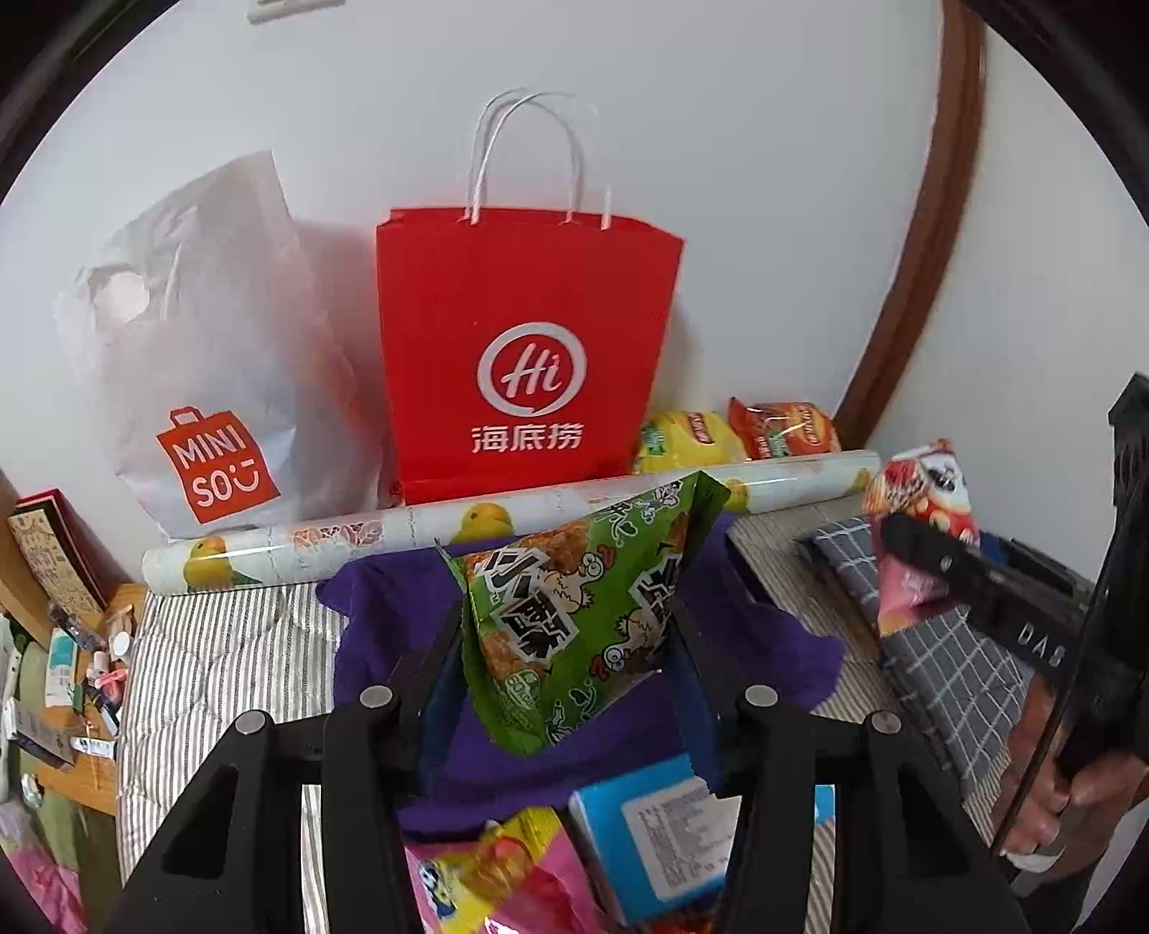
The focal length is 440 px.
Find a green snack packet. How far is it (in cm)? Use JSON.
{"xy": [568, 608], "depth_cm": 9.7}
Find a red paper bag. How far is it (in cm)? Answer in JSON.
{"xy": [524, 325], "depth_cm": 30.1}
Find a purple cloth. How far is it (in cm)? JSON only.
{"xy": [396, 598], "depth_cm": 32.3}
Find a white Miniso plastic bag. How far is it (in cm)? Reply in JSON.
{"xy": [213, 374], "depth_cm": 21.1}
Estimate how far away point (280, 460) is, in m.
0.28
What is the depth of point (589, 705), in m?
0.10
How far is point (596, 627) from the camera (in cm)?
9.6
